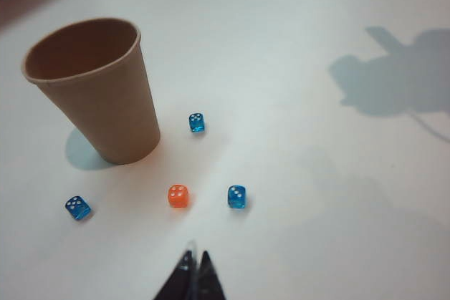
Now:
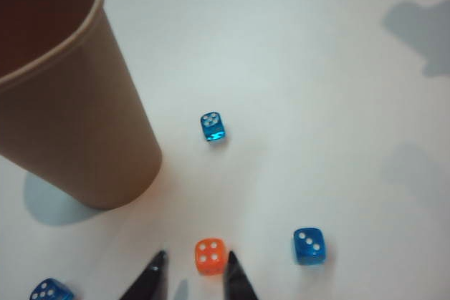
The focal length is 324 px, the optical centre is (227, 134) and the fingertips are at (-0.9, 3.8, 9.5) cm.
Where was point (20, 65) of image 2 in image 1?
[89, 69]
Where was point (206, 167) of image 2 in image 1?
[188, 147]
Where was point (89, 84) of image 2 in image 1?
[125, 84]
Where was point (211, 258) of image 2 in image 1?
[178, 195]
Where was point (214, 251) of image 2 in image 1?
[180, 191]
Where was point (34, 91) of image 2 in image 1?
[96, 83]
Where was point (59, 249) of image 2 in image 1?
[84, 183]
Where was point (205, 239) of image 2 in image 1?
[176, 184]
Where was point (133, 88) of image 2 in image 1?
[148, 89]
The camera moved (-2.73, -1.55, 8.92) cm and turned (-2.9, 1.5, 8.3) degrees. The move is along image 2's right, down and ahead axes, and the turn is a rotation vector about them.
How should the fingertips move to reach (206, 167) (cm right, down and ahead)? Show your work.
Same point in image 1: (188, 147)
Lens distortion: small
With the camera's turn undone = (188, 147) rotated by (2.9, -1.5, -8.3) degrees = (181, 137)
Disparity in y = 137 - 167 = -30 px
Pixels from centre = 137 - 134 = 3 px
Depth = (focal length × move down - pixels from centre × move ahead) / disparity = (324 × (-1.55) - 3 × 8.92) / (-30) = (-502.2 - 26.76) / (-30) = -528.96 / (-30) = 17.6 cm
Right of the camera = (x - centre x) × depth / focal length = (206 - 227) × 17.6 / 324 = -1.1 cm
Down from the camera = (y - centre y) × depth / focal length = (167 - 134) × 17.6 / 324 = 1.8 cm
Offset = (right, down, depth) - fingertips = (-1.1, 1.8, 17.6) - (-0.9, 3.8, 9.5) = (-0.2, -2.0, 8.1) cm
Between the fingers? no
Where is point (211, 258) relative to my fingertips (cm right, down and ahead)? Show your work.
Same point in image 1: (178, 195)
Lens distortion: small
With the camera's turn undone = (178, 195) rotated by (2.9, -1.5, -8.3) degrees = (178, 185)
Disparity in y = 185 - 258 = -73 px
Pixels from centre = 185 - 134 = 51 px
Depth = (focal length × move down - pixels from centre × move ahead) / disparity = (324 × (-1.55) - 51 × 8.92) / (-73) = (-502.2 - 454.92) / (-73) = -957.12 / (-73) = 13.1 cm
Right of the camera = (x - centre x) × depth / focal length = (211 - 227) × 13.1 / 324 = -0.6 cm
Down from the camera = (y - centre y) × depth / focal length = (258 - 134) × 13.1 / 324 = 5.0 cm
Offset = (right, down, depth) - fingertips = (-0.6, 5.0, 13.1) - (-0.9, 3.8, 9.5) = (0.3, 1.2, 3.6) cm
Between the fingers? no
